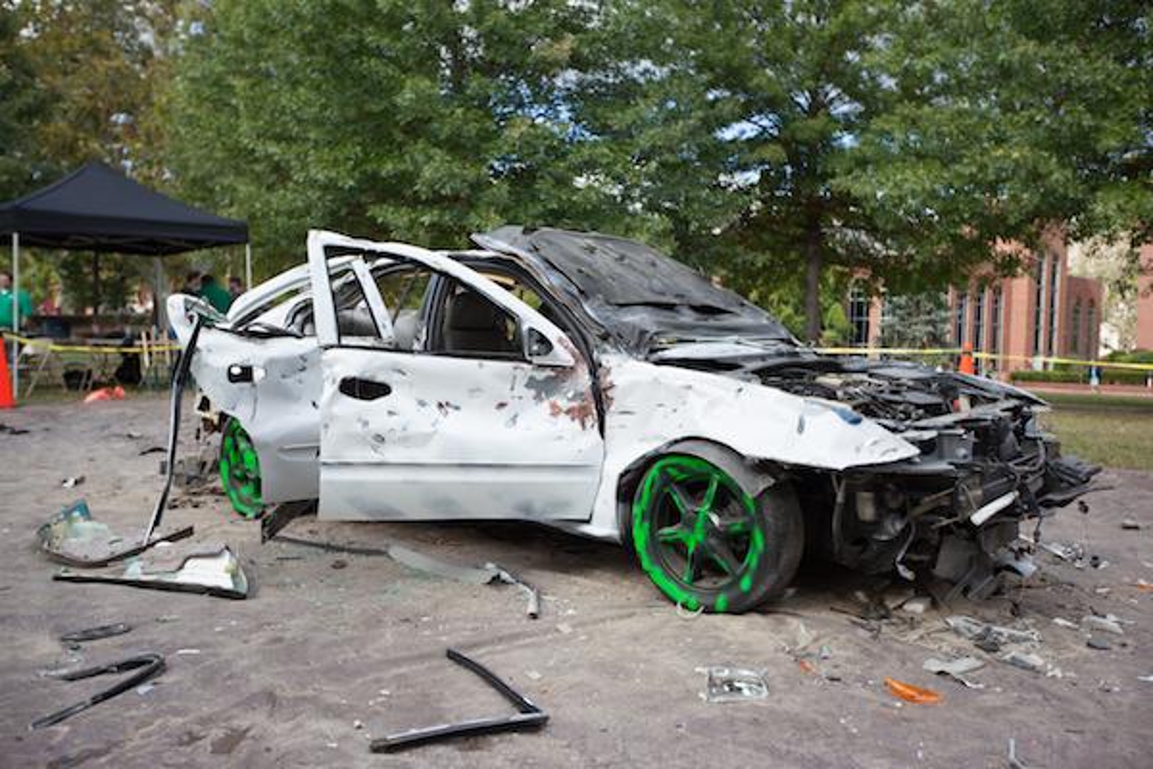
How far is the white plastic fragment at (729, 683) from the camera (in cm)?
344.9
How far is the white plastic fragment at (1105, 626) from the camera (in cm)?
437.9
